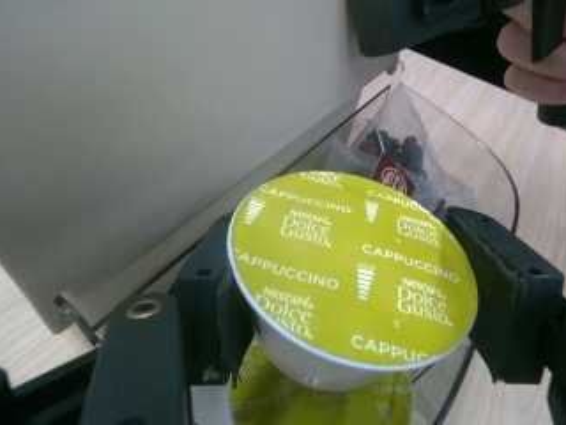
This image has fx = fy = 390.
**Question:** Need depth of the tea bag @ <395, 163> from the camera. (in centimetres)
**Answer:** Its depth is about 15.3 cm.

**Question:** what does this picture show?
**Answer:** it shows a close-up of a dark two-jawed gripper holding a dolce gusto cappuccino capsule above a clear container.

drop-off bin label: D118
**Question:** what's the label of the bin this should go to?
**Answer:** it should go to bin D118.

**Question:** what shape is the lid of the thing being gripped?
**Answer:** the lid is round.

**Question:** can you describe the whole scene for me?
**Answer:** a dark gripper is holding a coffee capsule over a clear container that has another similar capsule and a see-through packet with a red tag in it. a plain pale panel stands on the left, and the surface underneath looks like light wood. part of a hand shows at the top right, next to some black equipment.

